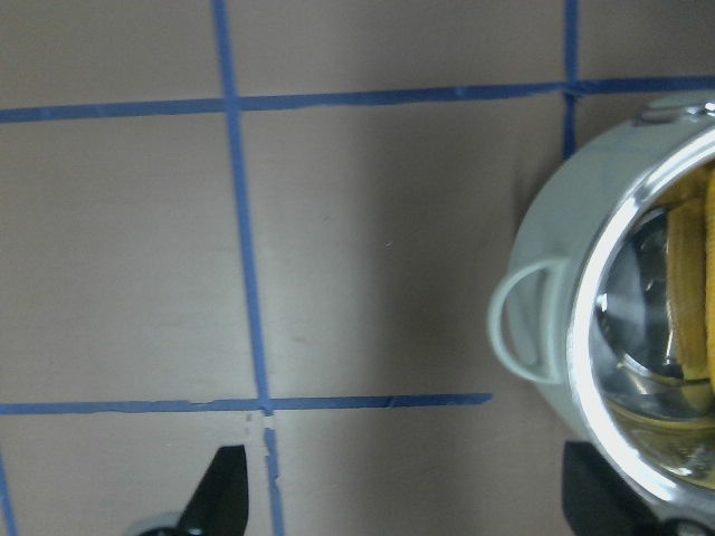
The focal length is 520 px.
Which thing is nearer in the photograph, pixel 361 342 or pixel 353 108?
pixel 353 108

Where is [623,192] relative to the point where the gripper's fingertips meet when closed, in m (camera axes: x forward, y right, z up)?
(0.094, 0.117, 0.096)

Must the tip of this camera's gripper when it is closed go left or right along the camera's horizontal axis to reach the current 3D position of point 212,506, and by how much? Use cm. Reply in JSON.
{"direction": "left", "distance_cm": 4.5}

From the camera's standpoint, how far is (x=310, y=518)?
441mm

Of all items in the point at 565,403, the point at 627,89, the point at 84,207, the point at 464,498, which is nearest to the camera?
the point at 565,403

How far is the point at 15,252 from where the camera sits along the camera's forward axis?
0.404m

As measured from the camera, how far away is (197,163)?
0.386 m

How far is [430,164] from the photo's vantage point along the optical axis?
381 millimetres

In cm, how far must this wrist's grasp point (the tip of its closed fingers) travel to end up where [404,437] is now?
27.6

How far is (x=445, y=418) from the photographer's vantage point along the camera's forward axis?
0.419m

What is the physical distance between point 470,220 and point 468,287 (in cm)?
5.2

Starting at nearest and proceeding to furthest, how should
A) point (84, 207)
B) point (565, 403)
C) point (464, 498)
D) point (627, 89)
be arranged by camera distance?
point (565, 403)
point (627, 89)
point (84, 207)
point (464, 498)

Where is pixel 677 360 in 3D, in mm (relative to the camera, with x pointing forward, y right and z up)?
(359, 220, -62)

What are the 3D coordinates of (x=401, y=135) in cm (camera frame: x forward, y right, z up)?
(37.8, 3.0, 9.8)

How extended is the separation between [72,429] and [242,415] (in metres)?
0.145

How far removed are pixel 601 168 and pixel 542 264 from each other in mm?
72

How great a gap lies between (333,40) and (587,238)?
224mm

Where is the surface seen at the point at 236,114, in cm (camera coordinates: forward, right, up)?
(37.9, -9.1, 11.4)

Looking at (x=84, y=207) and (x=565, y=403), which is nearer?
(x=565, y=403)

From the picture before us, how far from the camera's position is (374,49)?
1.203ft

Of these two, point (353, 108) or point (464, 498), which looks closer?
point (353, 108)

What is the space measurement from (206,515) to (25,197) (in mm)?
377

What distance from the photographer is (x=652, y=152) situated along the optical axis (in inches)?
10.18

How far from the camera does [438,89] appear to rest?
1.217 ft

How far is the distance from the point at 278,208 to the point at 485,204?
155mm

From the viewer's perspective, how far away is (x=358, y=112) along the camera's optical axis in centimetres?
37.5

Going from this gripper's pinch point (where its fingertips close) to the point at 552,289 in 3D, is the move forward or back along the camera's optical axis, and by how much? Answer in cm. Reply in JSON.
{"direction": "forward", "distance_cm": 11.9}
